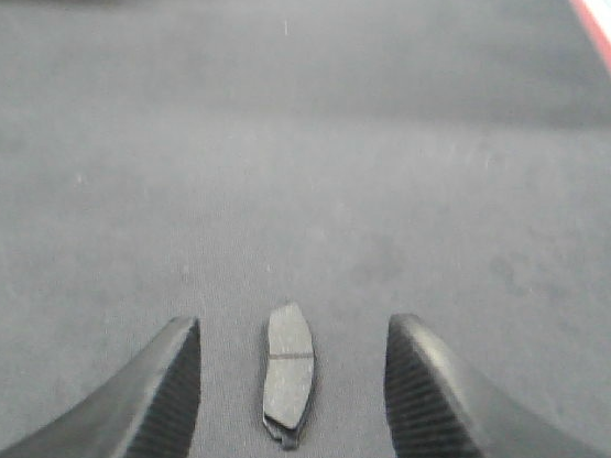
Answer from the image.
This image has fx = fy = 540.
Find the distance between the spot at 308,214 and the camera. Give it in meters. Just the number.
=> 0.529
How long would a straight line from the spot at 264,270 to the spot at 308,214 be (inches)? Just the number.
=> 3.3
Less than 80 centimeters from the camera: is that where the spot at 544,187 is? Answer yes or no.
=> Yes.
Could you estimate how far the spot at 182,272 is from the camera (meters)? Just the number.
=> 0.471
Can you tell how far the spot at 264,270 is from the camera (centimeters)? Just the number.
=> 47.5
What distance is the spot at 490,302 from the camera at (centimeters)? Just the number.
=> 45.1
